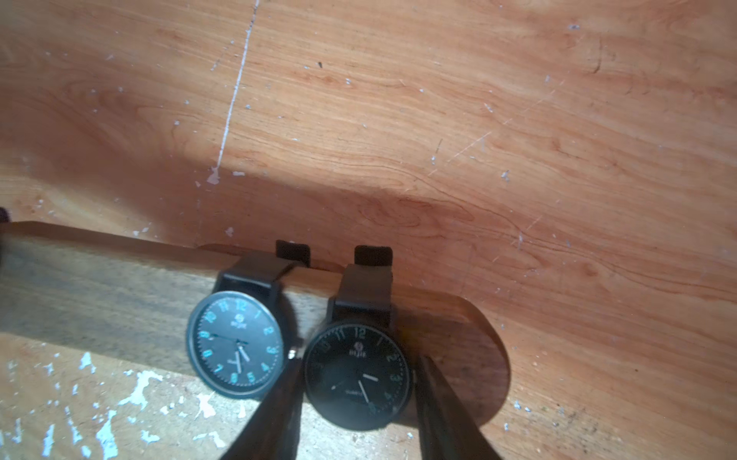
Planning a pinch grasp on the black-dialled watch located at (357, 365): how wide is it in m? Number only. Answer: 0.031
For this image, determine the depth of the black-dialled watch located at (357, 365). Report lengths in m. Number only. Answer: 0.092
